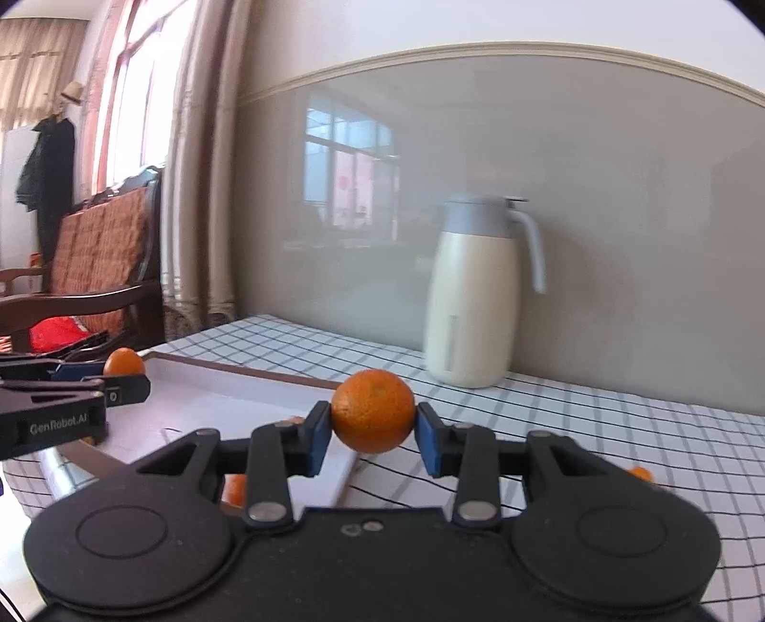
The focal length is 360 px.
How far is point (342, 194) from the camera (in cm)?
66.0
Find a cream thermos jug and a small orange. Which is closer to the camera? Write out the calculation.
Cream thermos jug: at (474, 303), depth ≈ 46.3 cm
Small orange: at (373, 406), depth ≈ 12.4 cm
Depths: 12.4 < 46.3
Closer: small orange
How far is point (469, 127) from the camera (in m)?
0.513
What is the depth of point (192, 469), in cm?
6.9
